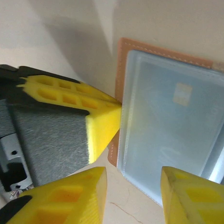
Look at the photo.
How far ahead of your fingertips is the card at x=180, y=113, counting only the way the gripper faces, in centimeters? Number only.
1.8

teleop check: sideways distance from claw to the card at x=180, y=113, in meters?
0.024 right

